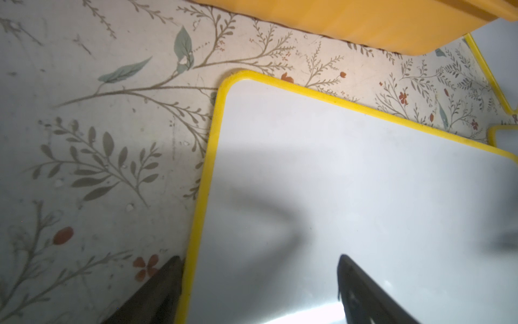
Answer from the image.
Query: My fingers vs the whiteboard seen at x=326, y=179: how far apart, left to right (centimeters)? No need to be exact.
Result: Looks like 5 centimeters to the right.
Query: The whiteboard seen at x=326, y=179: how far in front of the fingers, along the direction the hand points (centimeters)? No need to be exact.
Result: Still 5 centimeters.
